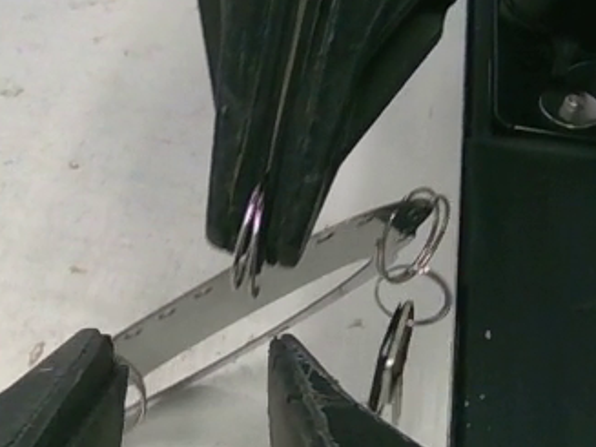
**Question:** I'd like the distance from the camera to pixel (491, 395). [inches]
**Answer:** 11.8 in.

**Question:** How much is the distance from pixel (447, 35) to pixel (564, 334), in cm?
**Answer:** 19.7 cm.

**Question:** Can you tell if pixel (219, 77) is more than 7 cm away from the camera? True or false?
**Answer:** True.

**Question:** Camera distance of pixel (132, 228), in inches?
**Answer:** 13.3 in.

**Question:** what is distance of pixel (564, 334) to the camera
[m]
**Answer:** 0.320 m.

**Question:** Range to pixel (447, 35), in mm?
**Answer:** 449 mm.

